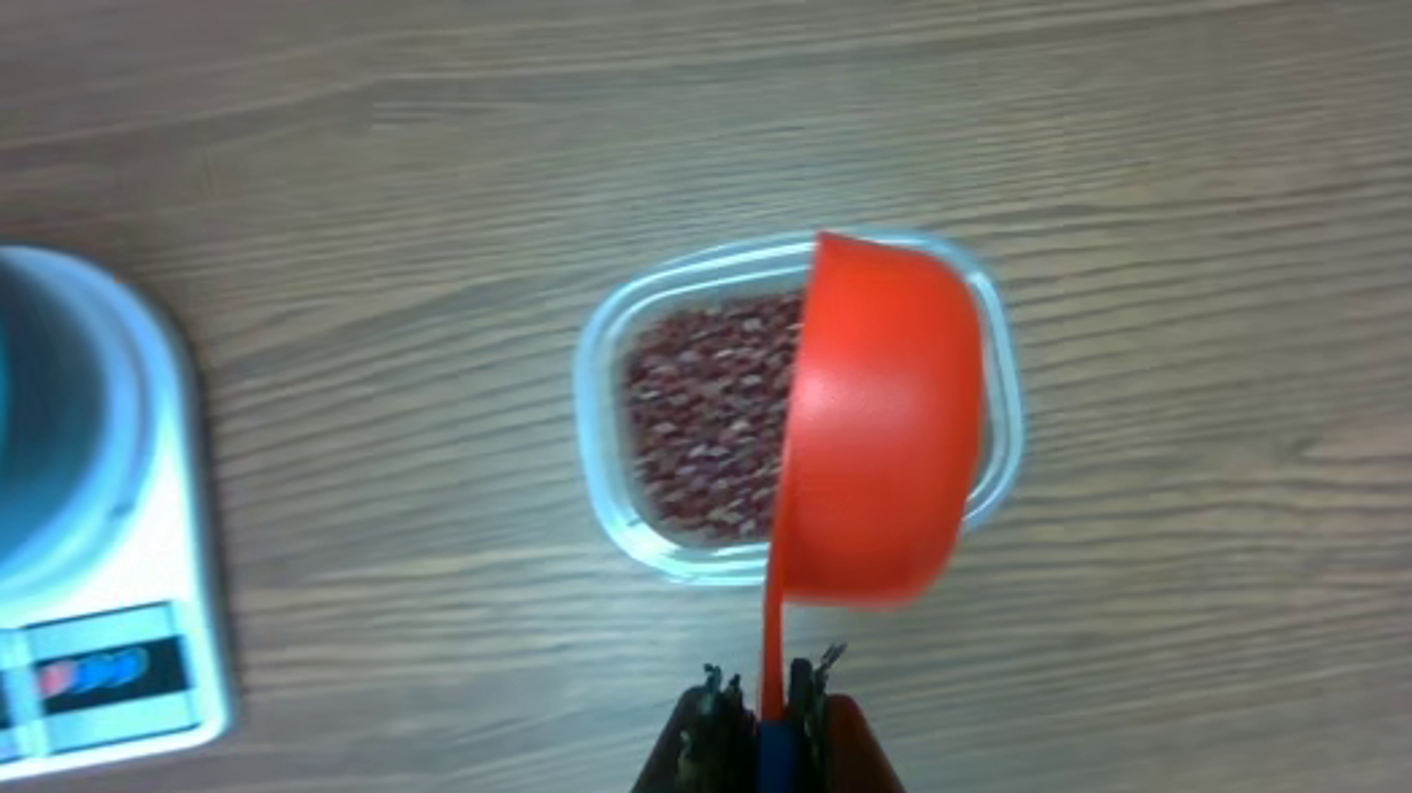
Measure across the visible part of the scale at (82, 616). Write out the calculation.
Real span ≈ 21.0 cm
Edge pixels: (85, 262), (85, 764)
Apparent span = 764 - 262 = 502 px
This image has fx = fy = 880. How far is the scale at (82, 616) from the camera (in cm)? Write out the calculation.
Distance from the camera = focal length · real span / apparent span = 880 · 21.0 / 502 = 36.8 cm
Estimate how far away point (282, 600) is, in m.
0.380
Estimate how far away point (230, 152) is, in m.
0.397
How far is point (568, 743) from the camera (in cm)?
37.5
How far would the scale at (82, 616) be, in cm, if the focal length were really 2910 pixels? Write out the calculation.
Distance from the camera = focal length · real span / apparent span = 2910 · 21.0 / 502 = 121.7 cm
